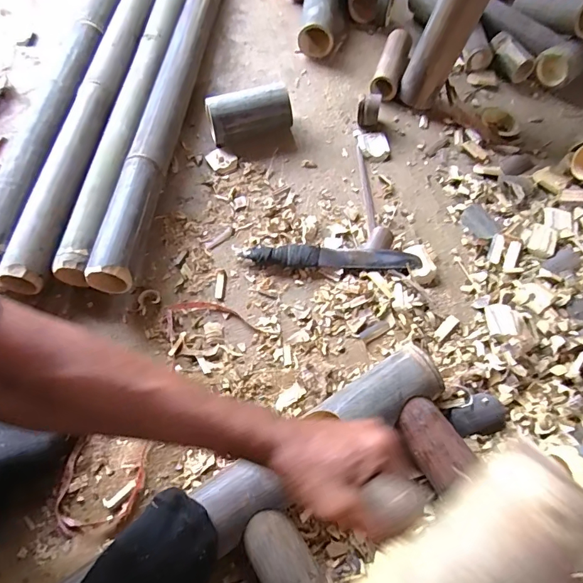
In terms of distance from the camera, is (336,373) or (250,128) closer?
(336,373)

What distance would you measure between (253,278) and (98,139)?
1.150 ft

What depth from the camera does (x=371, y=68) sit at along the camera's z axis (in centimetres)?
85.9

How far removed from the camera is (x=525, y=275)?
2.109 feet

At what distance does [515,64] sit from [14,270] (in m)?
0.925

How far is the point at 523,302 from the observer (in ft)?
2.043

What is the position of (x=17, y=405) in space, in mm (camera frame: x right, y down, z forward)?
(-190, 79, 296)

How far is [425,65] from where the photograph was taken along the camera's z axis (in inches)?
29.52

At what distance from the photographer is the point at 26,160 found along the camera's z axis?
658 mm

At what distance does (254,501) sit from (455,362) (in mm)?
325

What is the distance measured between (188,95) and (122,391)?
65.1 centimetres

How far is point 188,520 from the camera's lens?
42.4 centimetres

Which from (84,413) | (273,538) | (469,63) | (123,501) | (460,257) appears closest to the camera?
(84,413)

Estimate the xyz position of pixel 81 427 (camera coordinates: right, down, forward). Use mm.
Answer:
(-157, 102, 318)

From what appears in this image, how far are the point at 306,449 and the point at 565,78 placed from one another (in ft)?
2.817

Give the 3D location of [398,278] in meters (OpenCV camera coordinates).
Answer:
(0.161, -0.019, 0.638)

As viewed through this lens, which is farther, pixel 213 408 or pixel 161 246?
pixel 161 246

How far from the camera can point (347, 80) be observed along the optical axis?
2.782 feet

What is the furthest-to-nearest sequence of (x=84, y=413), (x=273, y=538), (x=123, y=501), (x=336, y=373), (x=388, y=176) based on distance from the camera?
(x=388, y=176), (x=336, y=373), (x=123, y=501), (x=273, y=538), (x=84, y=413)

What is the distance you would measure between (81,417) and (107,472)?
0.260 m

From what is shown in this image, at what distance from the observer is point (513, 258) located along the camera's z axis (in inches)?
25.76

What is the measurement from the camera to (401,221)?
2.287ft
